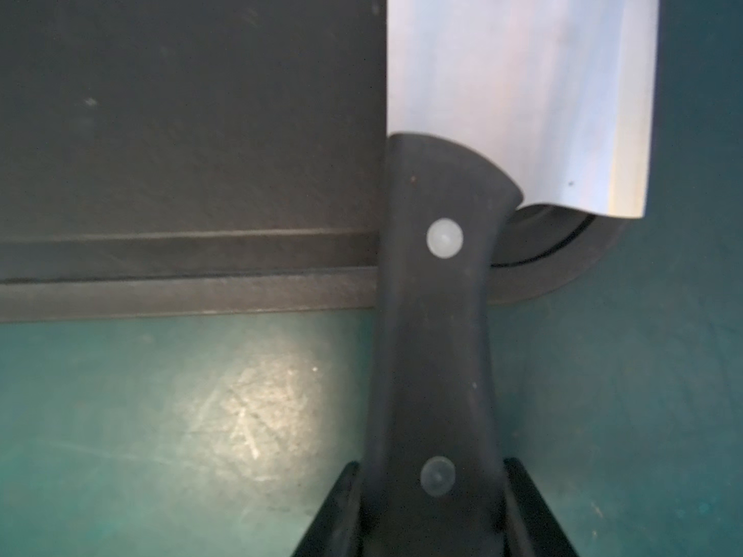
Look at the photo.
What is the distance between the camera and the black handle at 432,526? Answer in cm. Tell me briefly.
Answer:
7.6 cm or so.
